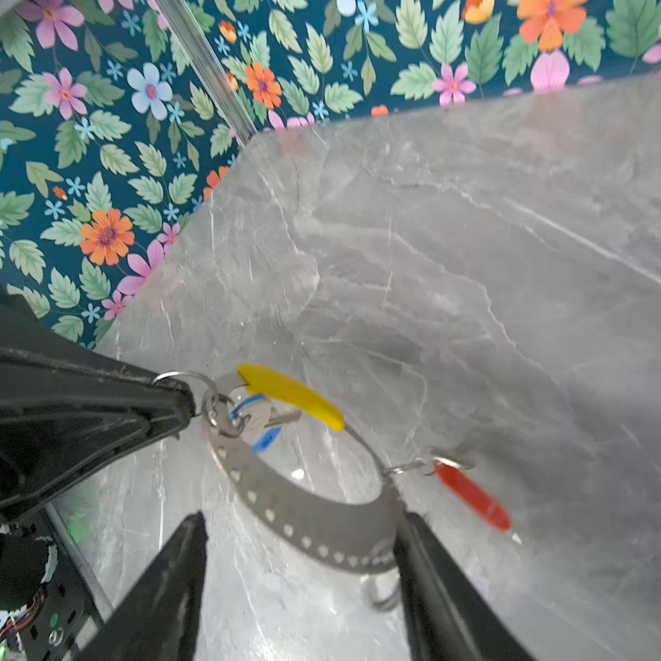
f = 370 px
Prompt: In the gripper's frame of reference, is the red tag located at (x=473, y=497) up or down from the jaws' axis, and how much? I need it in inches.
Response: Down: 5.5 inches.

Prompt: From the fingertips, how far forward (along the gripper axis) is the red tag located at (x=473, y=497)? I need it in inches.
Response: Around 4.8 inches.

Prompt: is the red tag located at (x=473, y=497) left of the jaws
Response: No.

